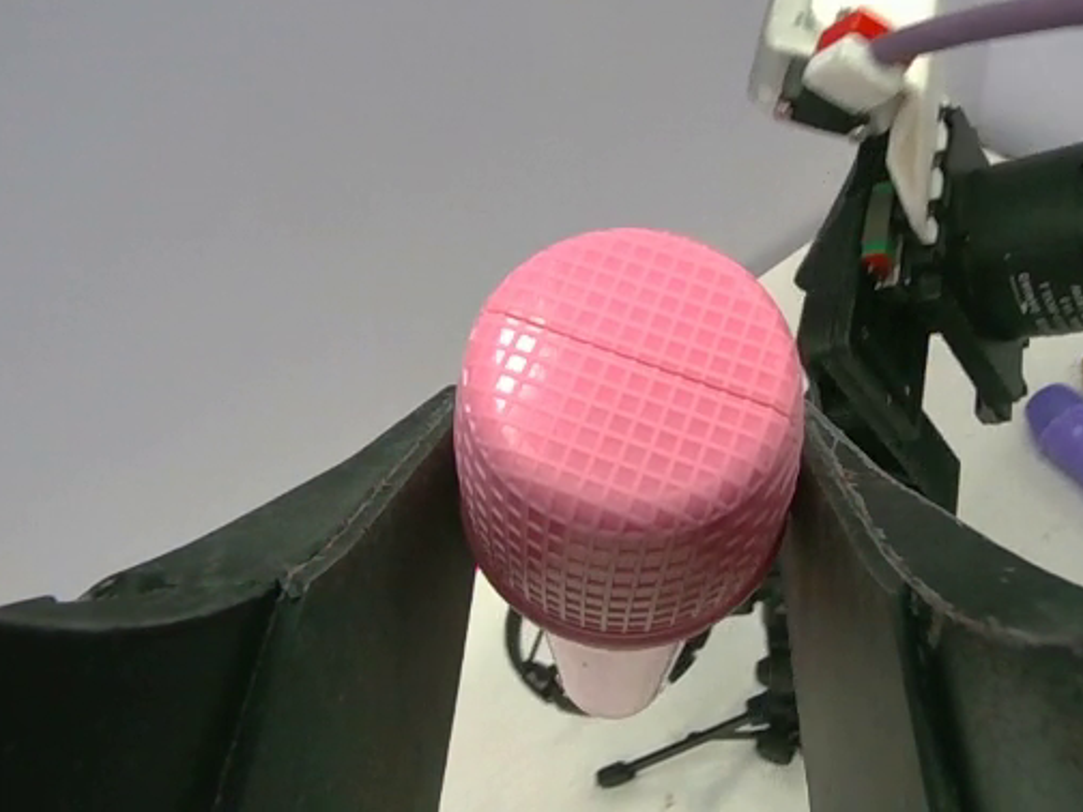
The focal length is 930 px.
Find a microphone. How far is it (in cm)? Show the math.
Pixel: (630, 435)
Endpoints: (458, 473), (798, 473)
Apparent span = 798 - 458 = 340 px
Physical span ≈ 4.0 cm
Distance from the camera = focal length * physical span / apparent span = 930 * 4.0 / 340 = 10.9 cm
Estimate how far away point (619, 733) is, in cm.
57.4
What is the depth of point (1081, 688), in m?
0.045
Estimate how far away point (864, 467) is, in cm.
10.8
